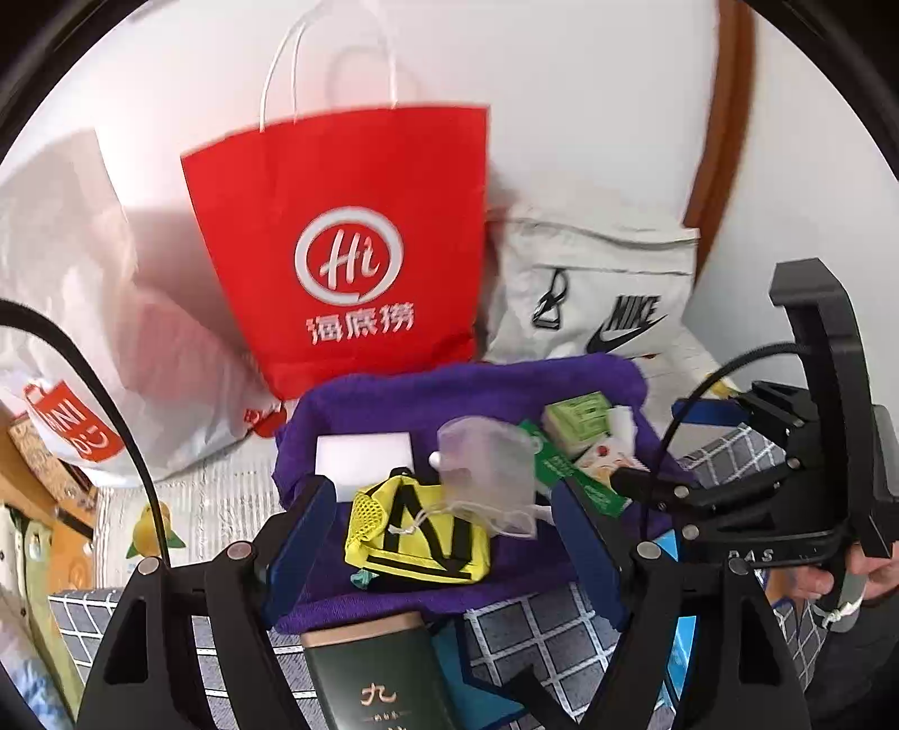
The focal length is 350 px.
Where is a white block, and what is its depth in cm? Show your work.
Pixel: (362, 458)
Edge pixels: (314, 470), (413, 463)
Size in pixels = sqrt((413 - 314)^2 + (470 - 463)^2) = 99 px
Actual size ≈ 8.0 cm
Depth = focal length * actual size / size in pixels = 350 * 8.0 / 99 = 28.3 cm
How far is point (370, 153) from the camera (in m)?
0.191
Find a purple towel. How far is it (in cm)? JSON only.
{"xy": [393, 405], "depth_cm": 32.7}
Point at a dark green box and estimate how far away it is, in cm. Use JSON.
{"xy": [382, 674], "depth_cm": 14.6}
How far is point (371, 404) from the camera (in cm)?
32.2
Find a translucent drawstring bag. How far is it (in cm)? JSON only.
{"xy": [485, 469], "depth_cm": 24.9}
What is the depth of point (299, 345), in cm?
29.9
